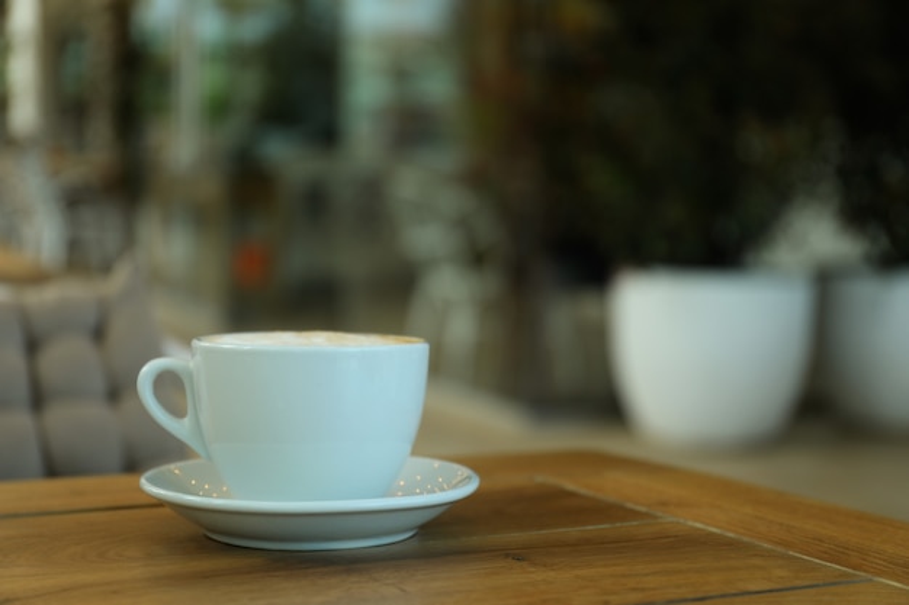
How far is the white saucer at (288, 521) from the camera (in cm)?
93.1
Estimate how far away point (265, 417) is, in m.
0.937
